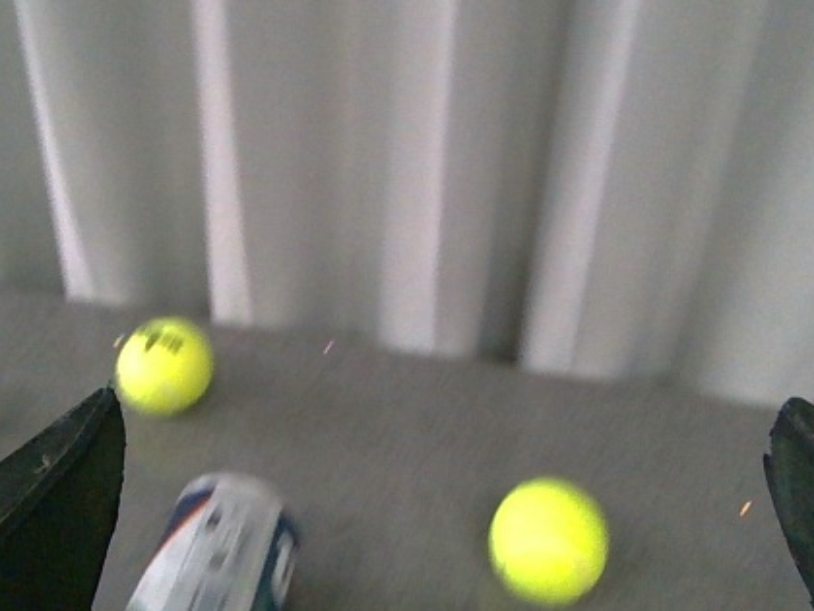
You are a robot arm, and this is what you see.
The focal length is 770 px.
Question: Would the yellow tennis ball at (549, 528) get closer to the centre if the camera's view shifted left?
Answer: no

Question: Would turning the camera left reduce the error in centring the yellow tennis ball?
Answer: no

